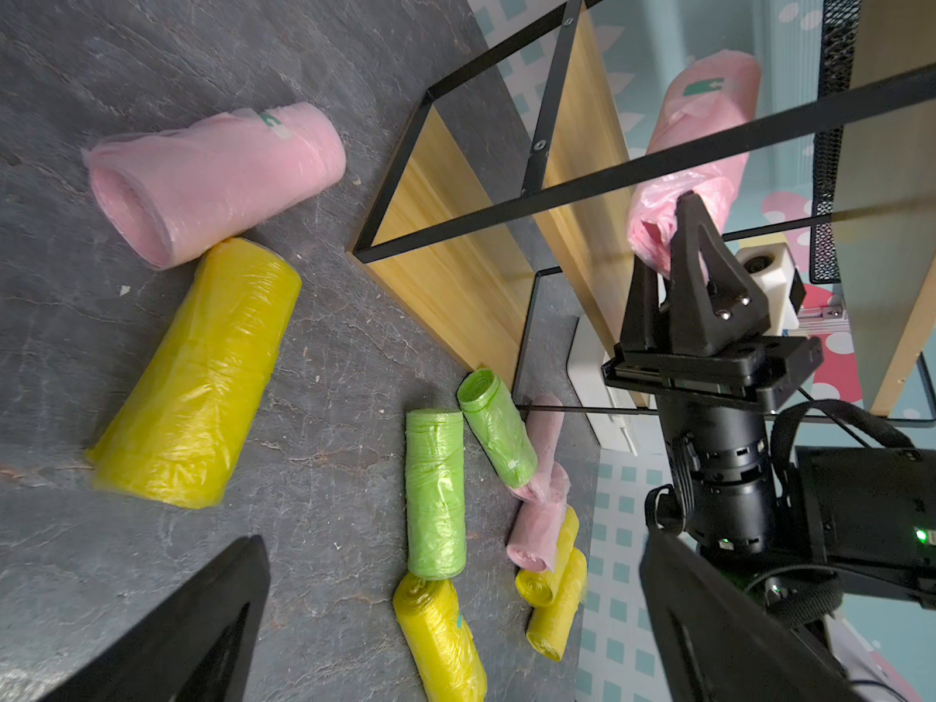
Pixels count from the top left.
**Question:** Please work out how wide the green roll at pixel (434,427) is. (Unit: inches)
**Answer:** roughly 2.0 inches

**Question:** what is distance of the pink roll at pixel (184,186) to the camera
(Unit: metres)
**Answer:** roughly 0.191 metres

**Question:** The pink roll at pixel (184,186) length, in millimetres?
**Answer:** roughly 139 millimetres

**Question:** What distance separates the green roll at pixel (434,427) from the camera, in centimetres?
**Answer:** roughly 34.2 centimetres

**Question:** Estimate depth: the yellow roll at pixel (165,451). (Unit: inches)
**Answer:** roughly 7.2 inches

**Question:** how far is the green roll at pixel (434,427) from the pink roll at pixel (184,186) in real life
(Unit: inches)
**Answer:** roughly 9.3 inches

